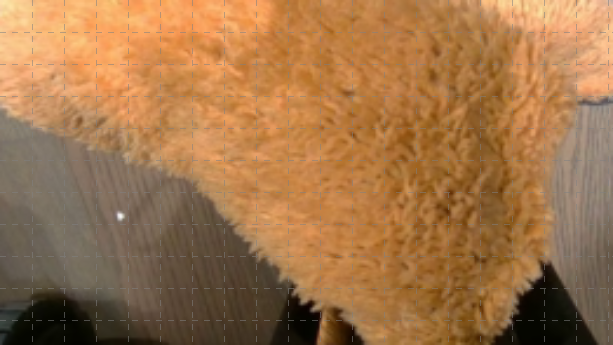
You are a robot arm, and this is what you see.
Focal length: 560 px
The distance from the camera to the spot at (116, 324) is 533 mm.
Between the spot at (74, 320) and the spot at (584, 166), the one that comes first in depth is the spot at (584, 166).
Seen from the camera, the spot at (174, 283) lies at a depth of 507 mm.
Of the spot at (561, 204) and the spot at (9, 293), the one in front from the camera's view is the spot at (561, 204).
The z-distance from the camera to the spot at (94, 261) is 507 mm.
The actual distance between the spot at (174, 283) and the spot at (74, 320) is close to 106 mm.
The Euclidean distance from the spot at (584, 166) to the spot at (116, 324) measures 436 mm.
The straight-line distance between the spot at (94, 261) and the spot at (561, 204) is 402 mm.
